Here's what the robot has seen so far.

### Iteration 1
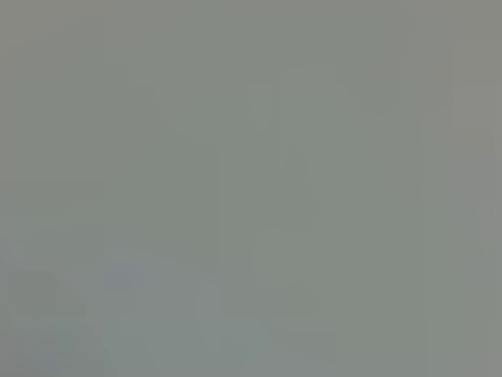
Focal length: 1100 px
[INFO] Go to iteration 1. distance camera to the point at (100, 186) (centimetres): 32.1
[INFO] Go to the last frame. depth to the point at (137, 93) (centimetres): 33.6

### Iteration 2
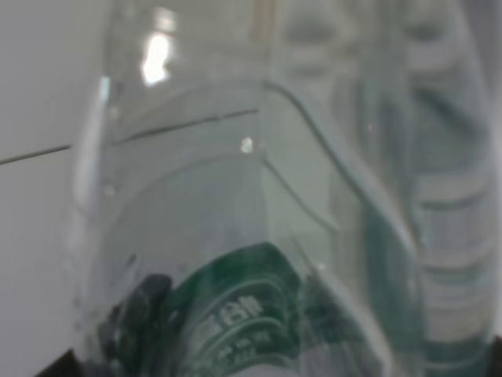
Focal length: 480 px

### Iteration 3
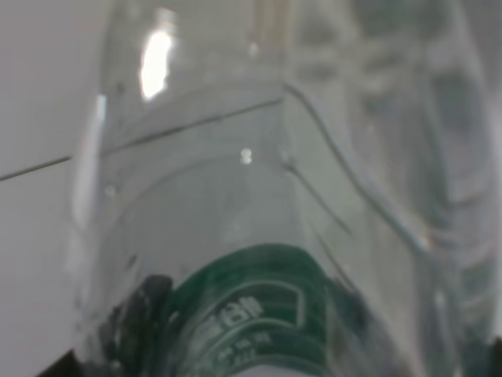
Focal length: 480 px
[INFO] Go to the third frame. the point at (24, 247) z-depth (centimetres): 34.9

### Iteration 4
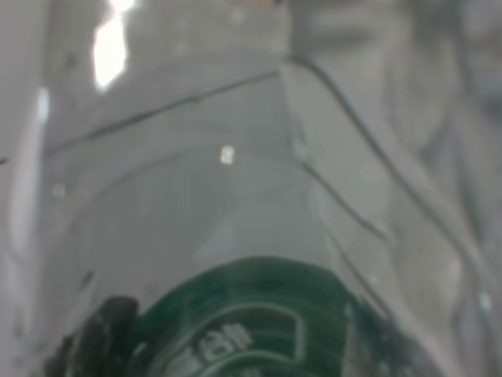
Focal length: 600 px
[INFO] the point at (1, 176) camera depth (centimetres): 36.2
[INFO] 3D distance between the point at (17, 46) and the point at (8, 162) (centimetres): 7.0
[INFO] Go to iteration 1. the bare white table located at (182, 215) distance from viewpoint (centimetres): 31.3
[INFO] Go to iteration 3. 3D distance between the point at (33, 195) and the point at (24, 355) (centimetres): 11.5
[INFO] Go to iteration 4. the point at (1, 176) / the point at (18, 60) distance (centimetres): 7.1
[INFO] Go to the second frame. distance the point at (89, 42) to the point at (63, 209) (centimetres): 12.8
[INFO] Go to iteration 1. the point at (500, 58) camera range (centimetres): 32.8
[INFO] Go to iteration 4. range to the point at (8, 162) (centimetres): 36.3
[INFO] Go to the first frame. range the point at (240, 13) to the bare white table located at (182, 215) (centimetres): 7.1
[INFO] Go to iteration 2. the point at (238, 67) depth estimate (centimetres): 35.2
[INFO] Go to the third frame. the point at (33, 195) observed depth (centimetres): 35.6
